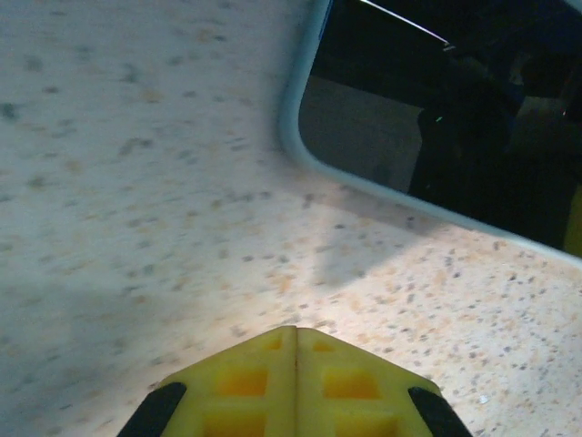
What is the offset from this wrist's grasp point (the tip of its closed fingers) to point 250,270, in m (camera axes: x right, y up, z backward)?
(-0.012, 0.020, -0.005)

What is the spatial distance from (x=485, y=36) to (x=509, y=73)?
1.5cm

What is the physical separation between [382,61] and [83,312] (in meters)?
0.104

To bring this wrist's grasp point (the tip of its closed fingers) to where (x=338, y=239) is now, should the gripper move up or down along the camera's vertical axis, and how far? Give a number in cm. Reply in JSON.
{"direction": "up", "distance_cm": 2.8}

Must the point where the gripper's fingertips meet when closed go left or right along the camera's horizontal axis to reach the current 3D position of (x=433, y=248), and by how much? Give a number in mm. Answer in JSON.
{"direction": "right", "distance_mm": 46}

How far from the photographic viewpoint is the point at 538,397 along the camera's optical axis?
0.142 m

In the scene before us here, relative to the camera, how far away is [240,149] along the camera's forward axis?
9.3cm

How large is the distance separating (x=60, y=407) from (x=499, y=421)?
0.496 feet

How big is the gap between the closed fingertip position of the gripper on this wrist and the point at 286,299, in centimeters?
1.5

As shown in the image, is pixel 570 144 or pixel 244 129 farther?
pixel 570 144

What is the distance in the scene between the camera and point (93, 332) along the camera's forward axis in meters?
0.088

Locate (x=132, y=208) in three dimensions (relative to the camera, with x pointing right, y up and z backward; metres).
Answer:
(-0.039, 0.002, -0.087)

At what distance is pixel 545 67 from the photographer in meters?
0.117

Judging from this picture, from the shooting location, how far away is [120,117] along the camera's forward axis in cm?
8.4

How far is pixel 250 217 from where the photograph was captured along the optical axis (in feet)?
0.316

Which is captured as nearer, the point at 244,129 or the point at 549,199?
the point at 244,129

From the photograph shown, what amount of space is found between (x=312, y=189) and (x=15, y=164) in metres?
0.072

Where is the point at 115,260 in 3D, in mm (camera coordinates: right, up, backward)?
(-44, -11, -87)

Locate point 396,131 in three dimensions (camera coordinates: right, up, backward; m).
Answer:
(0.032, 0.026, -0.106)

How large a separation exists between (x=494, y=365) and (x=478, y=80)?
10.2cm

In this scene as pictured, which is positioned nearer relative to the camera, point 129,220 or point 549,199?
point 129,220

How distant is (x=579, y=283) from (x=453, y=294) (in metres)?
0.063

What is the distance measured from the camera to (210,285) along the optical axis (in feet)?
0.313

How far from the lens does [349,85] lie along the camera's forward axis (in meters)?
0.099

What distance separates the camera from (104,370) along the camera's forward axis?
0.296 feet
